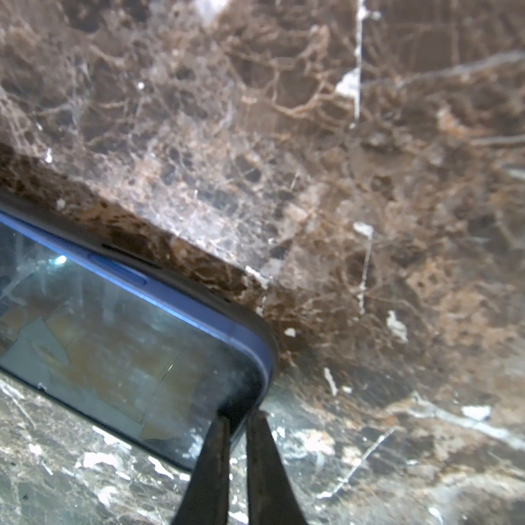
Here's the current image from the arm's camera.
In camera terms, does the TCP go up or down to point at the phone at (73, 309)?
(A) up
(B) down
A

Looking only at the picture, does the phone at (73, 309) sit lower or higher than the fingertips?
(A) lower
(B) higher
B

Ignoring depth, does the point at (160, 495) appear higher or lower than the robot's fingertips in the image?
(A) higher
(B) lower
B

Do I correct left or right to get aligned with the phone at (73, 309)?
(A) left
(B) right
A

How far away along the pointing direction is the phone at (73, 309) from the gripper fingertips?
0.020 m

